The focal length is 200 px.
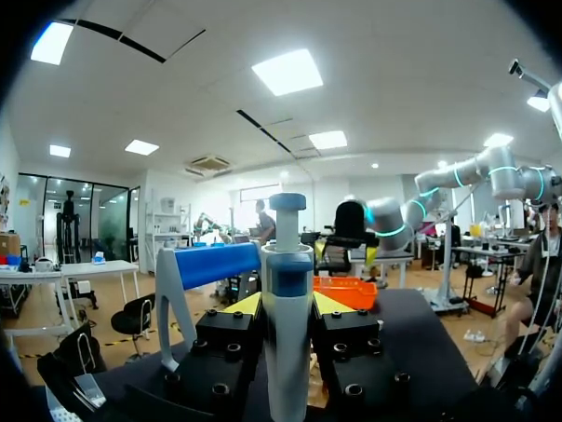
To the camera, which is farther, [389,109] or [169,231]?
[169,231]

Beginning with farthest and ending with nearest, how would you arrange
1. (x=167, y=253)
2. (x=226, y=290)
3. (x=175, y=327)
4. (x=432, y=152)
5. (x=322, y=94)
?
(x=432, y=152) → (x=226, y=290) → (x=322, y=94) → (x=175, y=327) → (x=167, y=253)

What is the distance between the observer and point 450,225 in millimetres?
1825

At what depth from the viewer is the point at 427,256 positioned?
12.553 feet

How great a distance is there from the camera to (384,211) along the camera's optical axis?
50.7 centimetres

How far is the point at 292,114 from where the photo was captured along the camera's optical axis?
2.54m

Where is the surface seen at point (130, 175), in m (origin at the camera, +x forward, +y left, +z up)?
(4.310, 4.216, 1.047)

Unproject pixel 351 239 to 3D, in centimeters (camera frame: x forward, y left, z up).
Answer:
(41.8, -15.6, -6.3)

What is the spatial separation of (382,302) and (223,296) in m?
2.73

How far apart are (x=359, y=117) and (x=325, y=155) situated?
60.72 inches

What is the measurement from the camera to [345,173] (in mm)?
5068

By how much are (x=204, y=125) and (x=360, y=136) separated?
2608 mm

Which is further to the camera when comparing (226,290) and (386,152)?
(386,152)

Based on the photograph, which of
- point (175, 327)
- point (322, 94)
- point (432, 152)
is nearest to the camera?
point (175, 327)

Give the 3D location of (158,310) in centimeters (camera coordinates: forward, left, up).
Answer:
(26.9, 21.9, -17.3)

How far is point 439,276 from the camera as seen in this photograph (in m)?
2.95

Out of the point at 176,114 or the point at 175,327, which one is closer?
the point at 175,327

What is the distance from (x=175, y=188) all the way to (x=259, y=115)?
11.175 feet

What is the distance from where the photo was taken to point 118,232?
420.7cm

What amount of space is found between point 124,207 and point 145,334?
4695mm

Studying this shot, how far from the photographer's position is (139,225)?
13.086 ft

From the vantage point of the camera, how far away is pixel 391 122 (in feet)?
8.30

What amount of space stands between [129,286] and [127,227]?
2.54 meters
